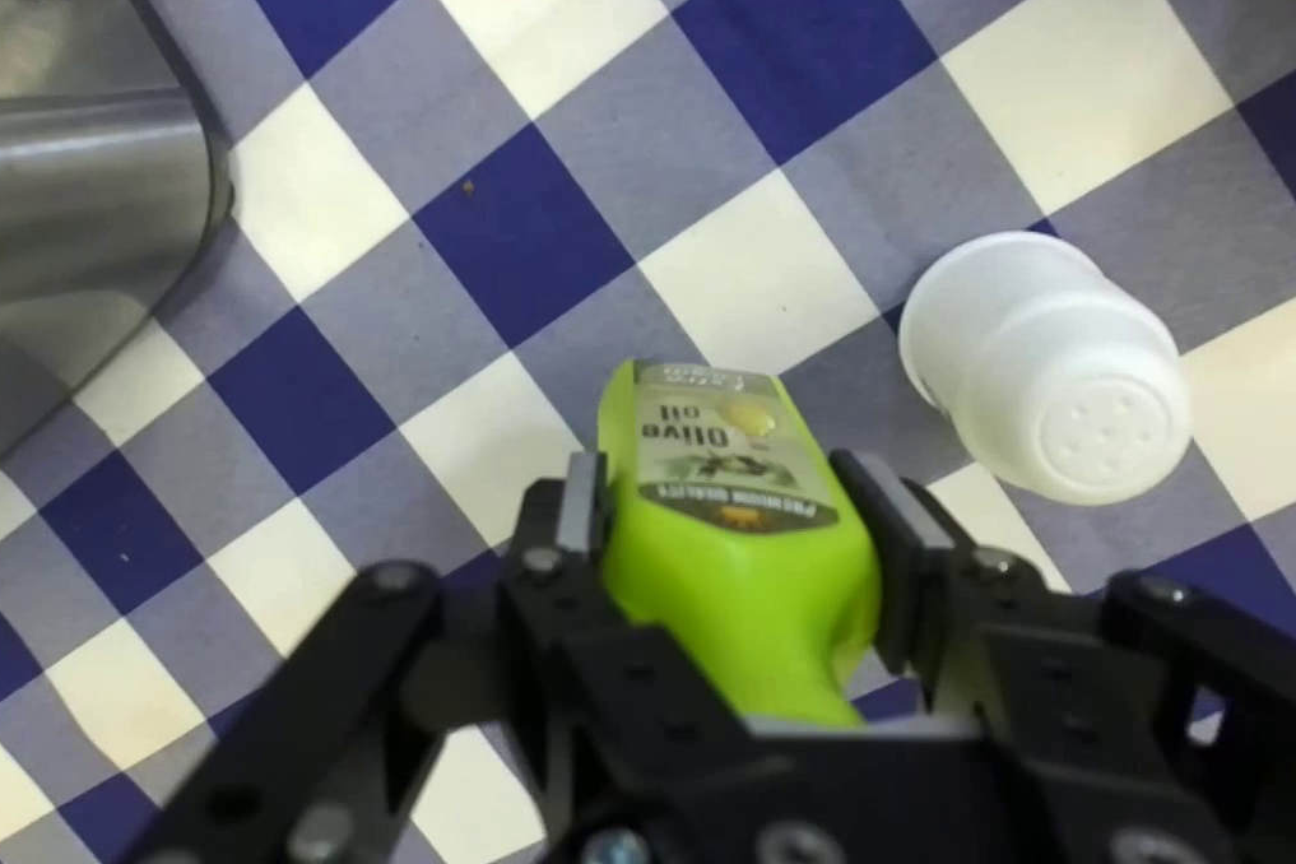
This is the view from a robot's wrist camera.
Planning a pinch grasp on the white shaker: how wide is it in cm? Tell me briefly.

Roughly 3.9 cm.

Let me know the depth of the bottle. Measure in cm. Tell me briefly.

Roughly 13.4 cm.

At what distance from the camera does the white shaker appear in cm? Tell me briefly.

15.8 cm from the camera.

